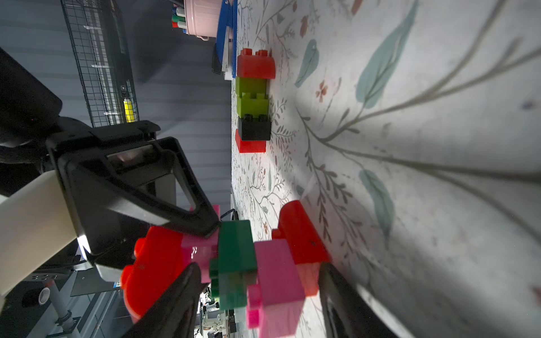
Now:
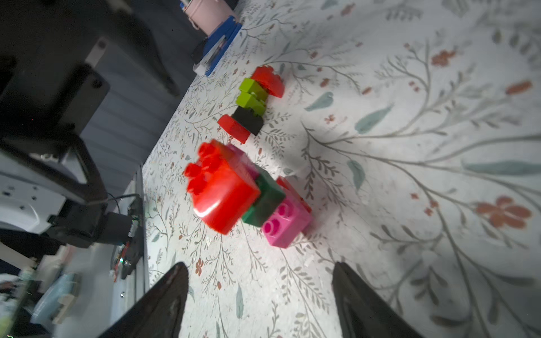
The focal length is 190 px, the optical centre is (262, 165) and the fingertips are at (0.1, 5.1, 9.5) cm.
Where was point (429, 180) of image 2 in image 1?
out of view
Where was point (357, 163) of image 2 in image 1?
[376, 176]
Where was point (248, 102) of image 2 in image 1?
[242, 109]
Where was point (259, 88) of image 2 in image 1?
[247, 83]
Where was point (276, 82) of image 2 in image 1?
[264, 61]
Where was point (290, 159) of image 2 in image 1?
[298, 170]
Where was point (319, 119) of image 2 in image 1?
[311, 96]
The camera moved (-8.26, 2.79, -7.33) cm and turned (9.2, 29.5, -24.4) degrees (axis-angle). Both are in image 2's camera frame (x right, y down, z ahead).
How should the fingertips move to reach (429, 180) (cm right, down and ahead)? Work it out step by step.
Match in image 1: out of view, so can't triangulate
Depth: about 12.0 cm
Right of the camera = (x - centre x) * depth / focal length = (429 - 262) * 12.0 / 190 = 10.5 cm
Down from the camera = (y - centre y) * depth / focal length = (180 - 165) * 12.0 / 190 = 0.9 cm
Offset = (right, down, depth) - fingertips = (10.5, 0.9, 12.0) - (0.1, 5.1, 9.5) = (10.4, -4.2, 2.5) cm
If I closed now, would that point be between the fingertips? no
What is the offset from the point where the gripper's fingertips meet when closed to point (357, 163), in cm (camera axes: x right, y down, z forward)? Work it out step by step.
Match in image 1: (376, 176)
Lens distortion: small
With the camera's turn undone = (376, 176) rotated by (-9.2, -29.5, 24.4) degrees = (252, 226)
Disparity in x = 252 - 357 = -105 px
Pixels from centre = 252 - 262 = -10 px
Depth = (focal length * move right - pixels from centre * move ahead) / disparity = (190 * (-8.26) - (-10) * (-7.33)) / (-105) = (-1569.4 - 73.3) / (-105) = -1642.7 / (-105) = 15.6 cm
Right of the camera = (x - centre x) * depth / focal length = (357 - 262) * 15.6 / 190 = 7.8 cm
Down from the camera = (y - centre y) * depth / focal length = (163 - 165) * 15.6 / 190 = -0.2 cm
Offset = (right, down, depth) - fingertips = (7.8, -0.2, 15.6) - (0.1, 5.1, 9.5) = (7.7, -5.3, 6.1) cm
If I closed now, would that point be between the fingertips? no
